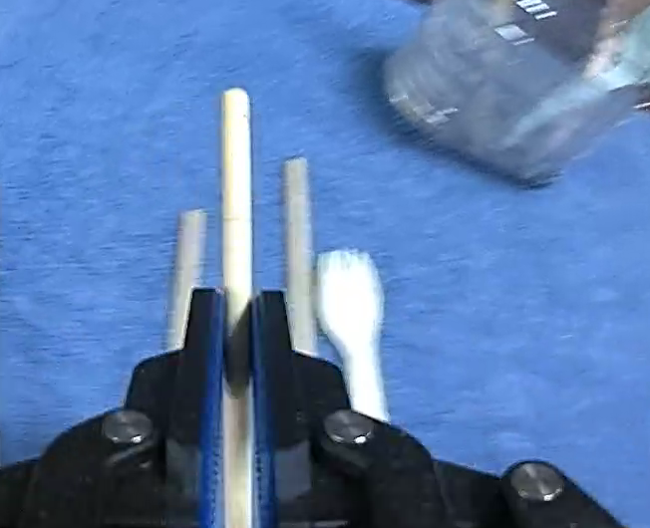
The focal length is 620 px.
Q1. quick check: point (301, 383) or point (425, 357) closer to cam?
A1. point (301, 383)

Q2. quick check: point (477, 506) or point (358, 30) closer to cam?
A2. point (477, 506)

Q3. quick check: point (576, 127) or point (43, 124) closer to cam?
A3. point (43, 124)

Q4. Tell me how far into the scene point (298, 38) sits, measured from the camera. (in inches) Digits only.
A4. 13.7

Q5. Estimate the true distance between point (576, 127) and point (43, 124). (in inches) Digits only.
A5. 11.4

